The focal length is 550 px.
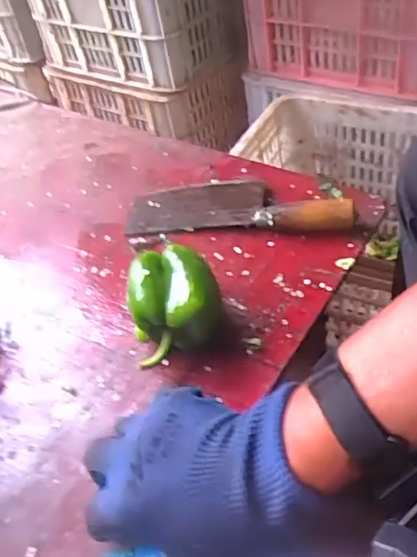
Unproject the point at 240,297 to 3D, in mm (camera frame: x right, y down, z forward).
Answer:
(31, 17, 507)

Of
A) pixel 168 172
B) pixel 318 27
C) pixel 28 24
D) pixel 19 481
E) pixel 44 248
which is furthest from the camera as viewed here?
pixel 28 24

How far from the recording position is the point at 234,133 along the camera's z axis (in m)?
1.08

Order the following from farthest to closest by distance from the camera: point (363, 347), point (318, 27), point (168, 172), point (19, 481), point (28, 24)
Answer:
point (28, 24), point (318, 27), point (168, 172), point (19, 481), point (363, 347)

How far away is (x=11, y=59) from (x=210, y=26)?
0.42 meters

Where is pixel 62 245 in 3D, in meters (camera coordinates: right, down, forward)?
(-0.155, -0.036, 0.599)

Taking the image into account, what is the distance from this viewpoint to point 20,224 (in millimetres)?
630

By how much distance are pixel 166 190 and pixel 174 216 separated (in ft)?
0.19

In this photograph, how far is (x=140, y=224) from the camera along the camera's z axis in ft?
1.95

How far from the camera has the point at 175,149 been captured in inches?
27.02

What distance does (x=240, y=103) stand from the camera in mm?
1060

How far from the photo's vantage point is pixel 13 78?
1092 mm

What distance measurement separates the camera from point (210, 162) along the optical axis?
65.6 centimetres

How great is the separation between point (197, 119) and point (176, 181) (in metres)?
0.39

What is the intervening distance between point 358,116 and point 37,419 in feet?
2.13

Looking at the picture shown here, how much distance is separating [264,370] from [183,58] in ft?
2.11

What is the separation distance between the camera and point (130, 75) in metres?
0.94

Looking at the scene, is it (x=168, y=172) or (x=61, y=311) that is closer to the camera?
(x=61, y=311)

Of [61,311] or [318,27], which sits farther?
[318,27]

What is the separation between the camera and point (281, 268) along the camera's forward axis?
1.723 feet

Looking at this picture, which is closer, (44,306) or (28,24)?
(44,306)

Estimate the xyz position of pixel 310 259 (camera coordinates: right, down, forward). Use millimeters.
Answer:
(100, -19, 527)

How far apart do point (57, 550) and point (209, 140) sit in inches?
31.29
